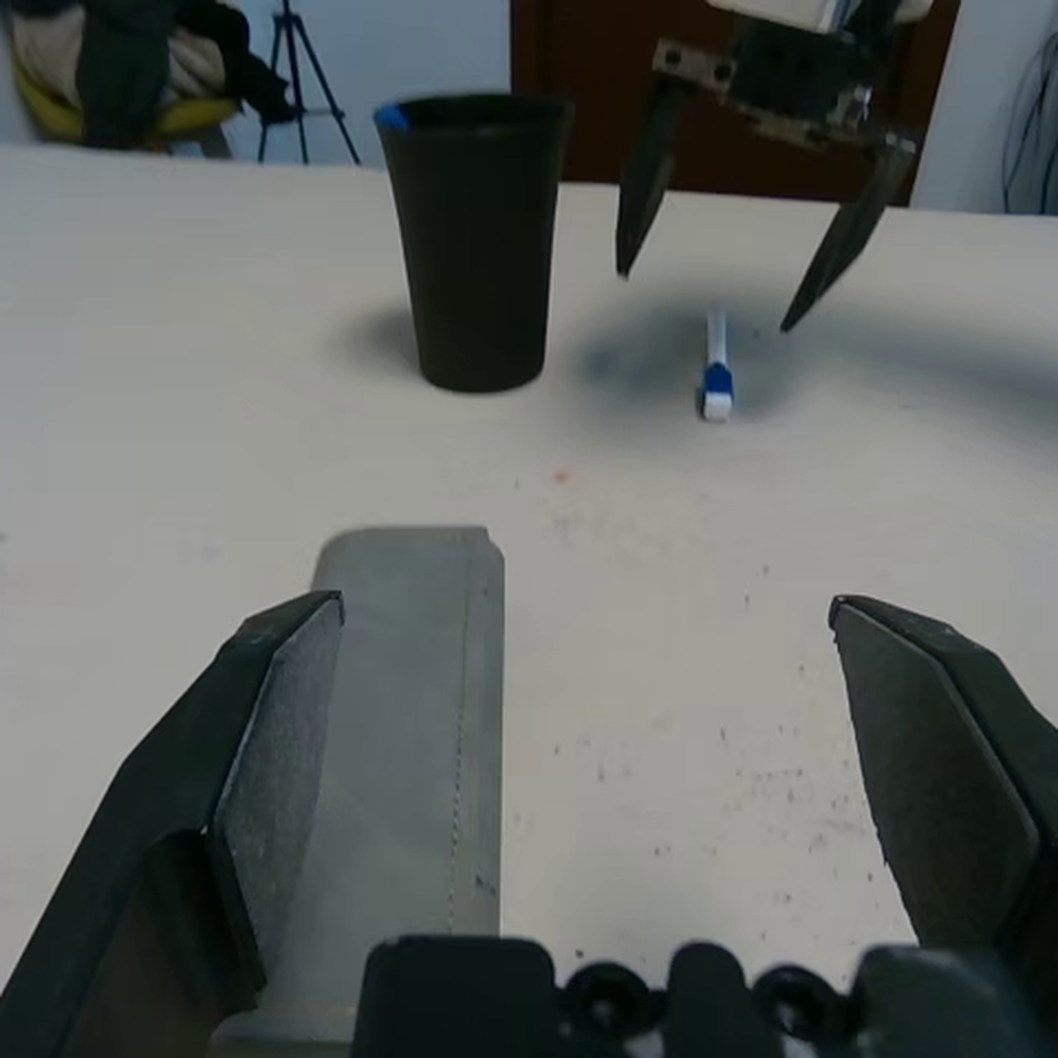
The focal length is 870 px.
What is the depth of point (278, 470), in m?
0.346
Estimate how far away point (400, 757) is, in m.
0.198
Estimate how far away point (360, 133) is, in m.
2.123
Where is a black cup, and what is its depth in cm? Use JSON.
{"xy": [472, 159], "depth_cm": 32.5}
